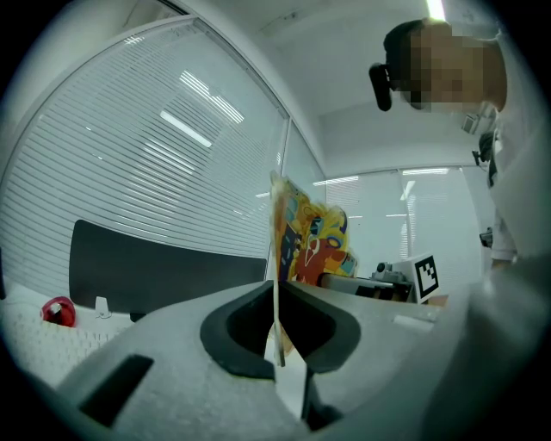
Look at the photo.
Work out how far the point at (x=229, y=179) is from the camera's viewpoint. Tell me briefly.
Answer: It's roughly 587 mm from the lens.
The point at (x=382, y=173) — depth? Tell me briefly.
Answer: Estimated at 1616 mm.
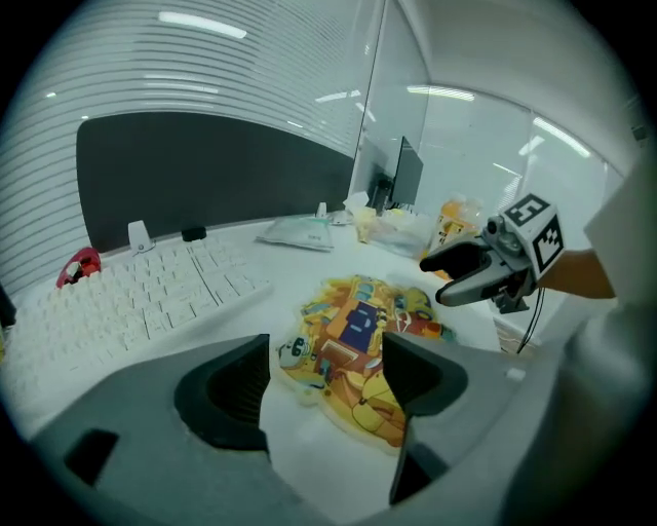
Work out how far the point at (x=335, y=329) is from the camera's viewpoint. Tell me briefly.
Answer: It's roughly 162 mm from the lens.
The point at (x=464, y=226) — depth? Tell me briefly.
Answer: Estimated at 266 mm.
